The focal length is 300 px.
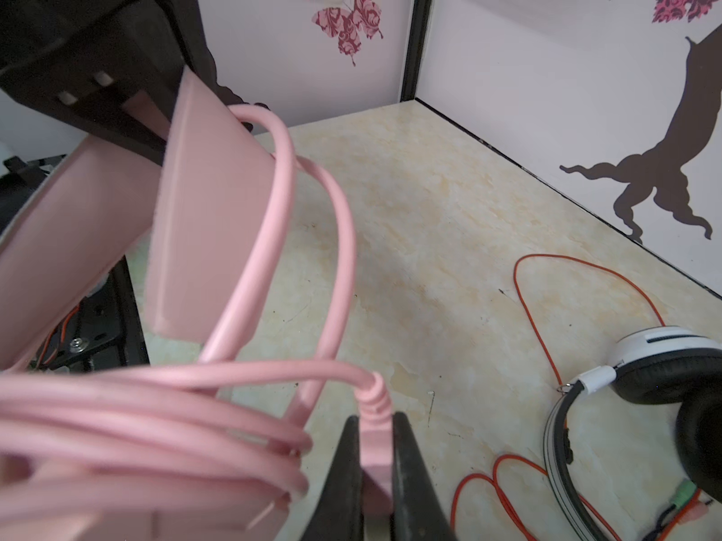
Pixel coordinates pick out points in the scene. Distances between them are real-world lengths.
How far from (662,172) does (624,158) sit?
58 millimetres

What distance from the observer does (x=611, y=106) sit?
0.499m

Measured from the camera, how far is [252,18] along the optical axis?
564mm

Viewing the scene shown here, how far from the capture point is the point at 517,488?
28.4 cm

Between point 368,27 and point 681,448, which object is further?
point 368,27

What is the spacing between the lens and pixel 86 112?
12.3 centimetres

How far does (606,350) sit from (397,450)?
0.428 m

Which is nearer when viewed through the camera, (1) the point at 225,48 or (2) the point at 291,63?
(1) the point at 225,48

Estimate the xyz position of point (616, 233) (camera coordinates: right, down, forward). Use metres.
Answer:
(0.456, -0.062, 0.517)

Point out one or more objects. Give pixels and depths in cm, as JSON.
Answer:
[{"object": "white headphones", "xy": [706, 398], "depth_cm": 28.6}]

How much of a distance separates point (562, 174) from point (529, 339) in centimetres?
40.7

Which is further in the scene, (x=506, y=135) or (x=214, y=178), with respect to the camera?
(x=506, y=135)

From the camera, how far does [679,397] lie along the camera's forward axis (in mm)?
319

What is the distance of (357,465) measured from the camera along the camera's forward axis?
7.5cm

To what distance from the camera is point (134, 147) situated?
0.138 metres

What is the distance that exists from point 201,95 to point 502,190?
581mm

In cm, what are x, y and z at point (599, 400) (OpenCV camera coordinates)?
(27.0, 13.7, 33.6)

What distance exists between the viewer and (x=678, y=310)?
1.379 ft
